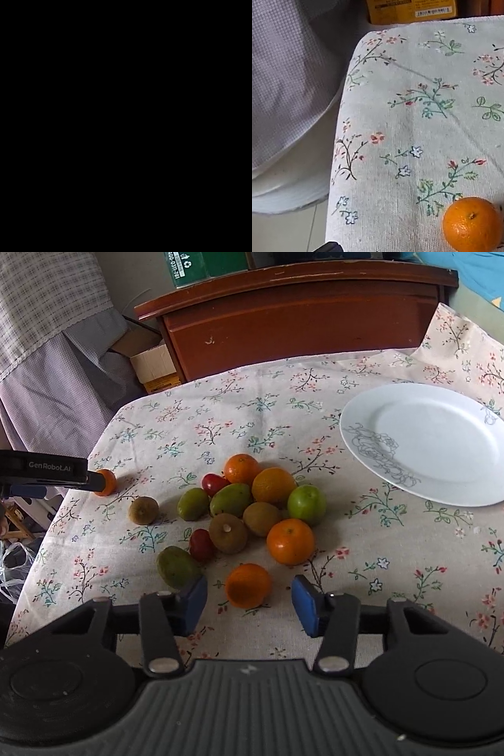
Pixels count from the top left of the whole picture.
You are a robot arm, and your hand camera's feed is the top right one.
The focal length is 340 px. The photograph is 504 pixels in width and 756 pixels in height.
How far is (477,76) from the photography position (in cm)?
27.9

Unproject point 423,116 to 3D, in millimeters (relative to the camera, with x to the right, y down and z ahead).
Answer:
(35, -8, 257)

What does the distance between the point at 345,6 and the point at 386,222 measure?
36.2cm

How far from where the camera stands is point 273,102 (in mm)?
472

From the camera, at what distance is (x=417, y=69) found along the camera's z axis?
0.295 metres

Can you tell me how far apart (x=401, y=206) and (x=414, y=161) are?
0.037 metres

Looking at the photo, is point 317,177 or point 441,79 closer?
point 441,79

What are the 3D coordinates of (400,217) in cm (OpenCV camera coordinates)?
(1.3, 5.5, 20.1)

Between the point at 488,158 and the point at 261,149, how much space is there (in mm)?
367

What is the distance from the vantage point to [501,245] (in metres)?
0.178

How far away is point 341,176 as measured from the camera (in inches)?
9.20

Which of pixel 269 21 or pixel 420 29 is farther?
pixel 269 21

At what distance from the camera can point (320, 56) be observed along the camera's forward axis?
449 mm

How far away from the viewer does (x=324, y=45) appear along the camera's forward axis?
45.3 cm

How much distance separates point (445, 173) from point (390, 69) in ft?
0.387

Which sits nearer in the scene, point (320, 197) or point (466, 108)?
point (466, 108)

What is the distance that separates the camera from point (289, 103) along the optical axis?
478mm
